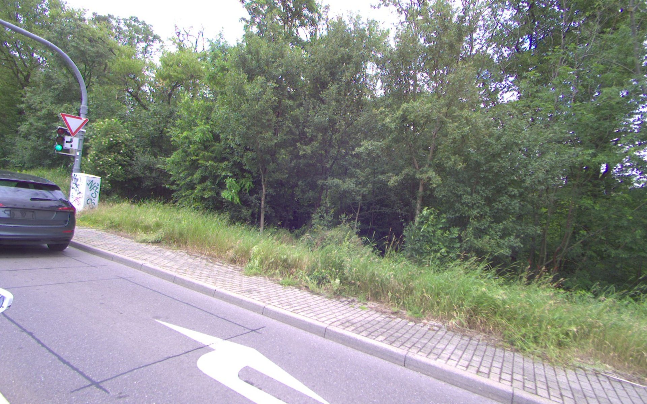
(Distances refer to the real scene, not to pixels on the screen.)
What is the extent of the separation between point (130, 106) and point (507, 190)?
22.1 metres

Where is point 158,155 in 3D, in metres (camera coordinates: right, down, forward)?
(-8.74, -2.80, 17.47)

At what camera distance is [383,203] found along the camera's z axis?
704 inches

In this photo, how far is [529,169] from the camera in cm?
866

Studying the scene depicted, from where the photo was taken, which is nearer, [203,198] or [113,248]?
[113,248]

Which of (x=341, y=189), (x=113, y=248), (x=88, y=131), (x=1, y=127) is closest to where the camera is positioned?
(x=113, y=248)

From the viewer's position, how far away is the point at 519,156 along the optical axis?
8.32 meters

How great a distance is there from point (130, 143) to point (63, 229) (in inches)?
477

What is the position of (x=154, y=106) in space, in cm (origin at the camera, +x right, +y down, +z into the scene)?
(-879, -518, 1710)

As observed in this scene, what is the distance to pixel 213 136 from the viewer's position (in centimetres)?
1509

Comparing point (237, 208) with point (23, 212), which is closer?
point (23, 212)

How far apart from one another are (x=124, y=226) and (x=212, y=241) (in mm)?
3683

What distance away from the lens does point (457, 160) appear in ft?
27.7

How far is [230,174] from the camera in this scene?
12912 mm

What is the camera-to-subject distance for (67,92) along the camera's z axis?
712 inches

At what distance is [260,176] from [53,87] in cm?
1355

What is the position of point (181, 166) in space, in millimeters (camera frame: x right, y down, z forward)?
(-6365, -1895, 14750)

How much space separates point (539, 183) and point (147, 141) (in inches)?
672

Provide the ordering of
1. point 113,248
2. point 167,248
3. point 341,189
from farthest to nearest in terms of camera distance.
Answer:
point 341,189
point 167,248
point 113,248

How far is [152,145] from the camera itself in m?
17.8

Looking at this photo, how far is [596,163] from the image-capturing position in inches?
356

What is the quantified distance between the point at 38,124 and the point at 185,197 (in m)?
9.68

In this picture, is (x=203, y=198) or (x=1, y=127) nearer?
(x=203, y=198)
